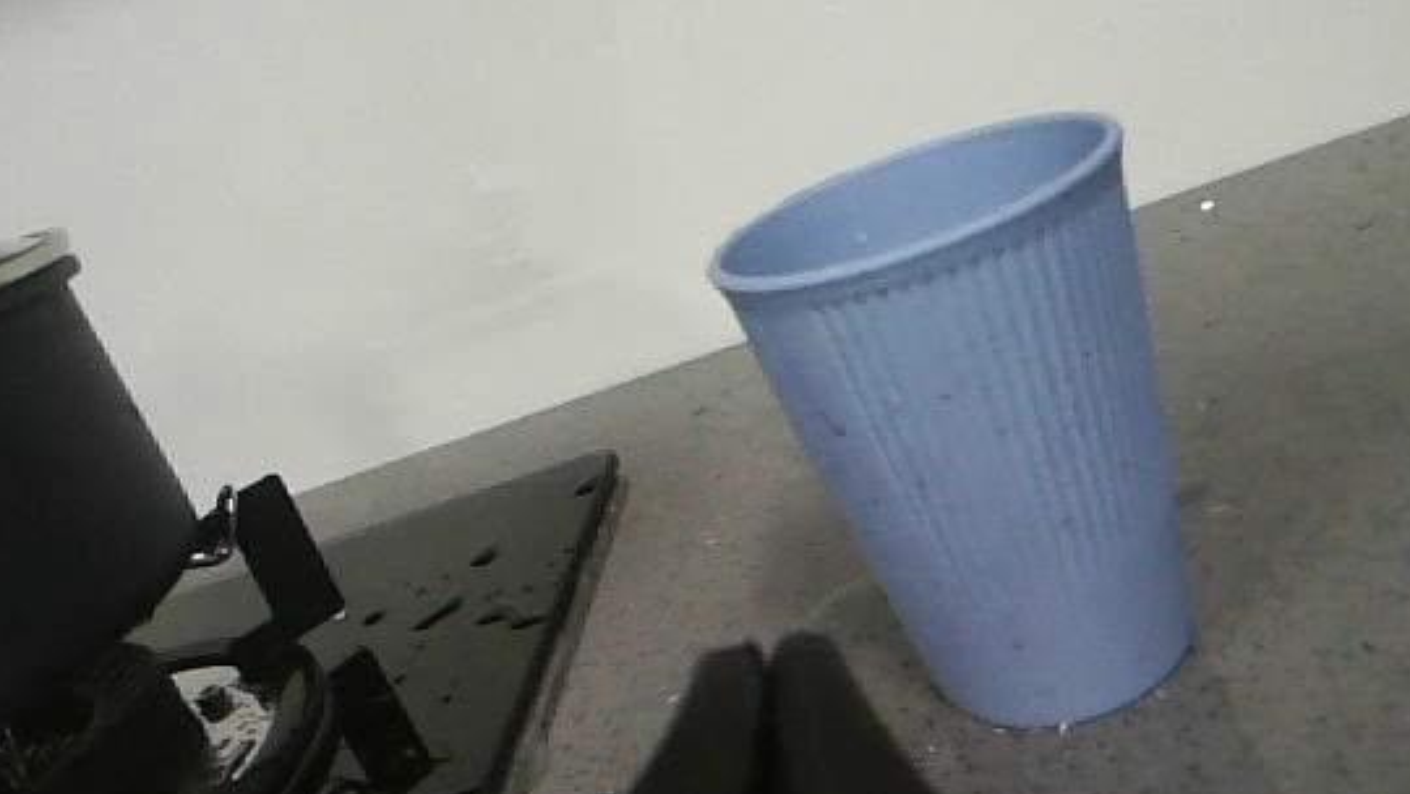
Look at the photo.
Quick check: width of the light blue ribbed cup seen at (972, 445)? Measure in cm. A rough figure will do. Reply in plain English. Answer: The breadth of the light blue ribbed cup seen at (972, 445) is about 7 centimeters.
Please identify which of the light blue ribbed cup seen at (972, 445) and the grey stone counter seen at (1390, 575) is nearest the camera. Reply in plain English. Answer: Of the two, the light blue ribbed cup seen at (972, 445) and the grey stone counter seen at (1390, 575), the one nearest the camera is the light blue ribbed cup.
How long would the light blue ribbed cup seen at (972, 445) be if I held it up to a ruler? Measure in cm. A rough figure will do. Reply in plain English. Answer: Tip to tip, the light blue ribbed cup seen at (972, 445) measures about 12 centimeters.
